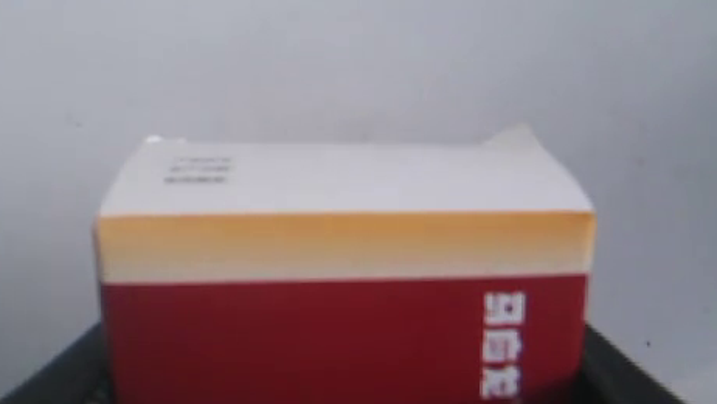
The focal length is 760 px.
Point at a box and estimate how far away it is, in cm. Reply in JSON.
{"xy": [343, 327], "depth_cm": 9.0}
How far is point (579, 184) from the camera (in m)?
0.189
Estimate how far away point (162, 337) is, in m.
0.088
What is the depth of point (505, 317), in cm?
9.1
